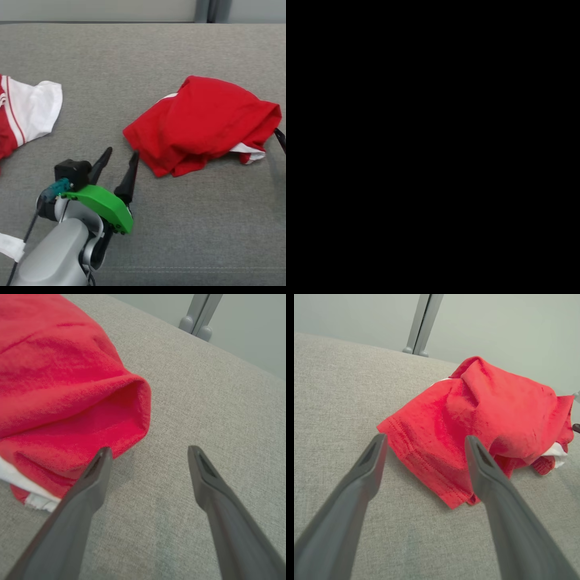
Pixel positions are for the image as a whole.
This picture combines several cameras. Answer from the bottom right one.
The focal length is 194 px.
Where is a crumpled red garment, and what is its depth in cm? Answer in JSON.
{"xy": [483, 413], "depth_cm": 16.6}
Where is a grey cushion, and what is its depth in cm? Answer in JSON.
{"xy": [305, 393], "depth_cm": 21.8}
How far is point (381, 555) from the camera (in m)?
0.141
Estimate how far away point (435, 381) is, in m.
0.334
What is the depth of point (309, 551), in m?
0.052
